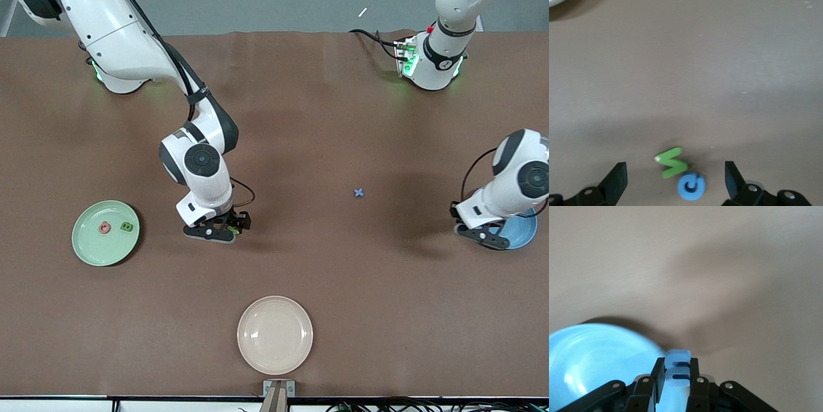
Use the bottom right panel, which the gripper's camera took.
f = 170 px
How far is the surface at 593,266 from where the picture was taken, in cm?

18.6 cm from the camera.

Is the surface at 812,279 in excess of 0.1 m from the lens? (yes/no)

yes

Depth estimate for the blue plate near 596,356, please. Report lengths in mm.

210 mm or so.

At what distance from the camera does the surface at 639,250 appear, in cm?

Approximately 17.9 cm.

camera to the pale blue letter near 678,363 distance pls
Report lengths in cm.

15.0 cm, roughly.

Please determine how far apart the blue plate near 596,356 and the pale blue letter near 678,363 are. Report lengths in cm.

Just about 12.3 cm.

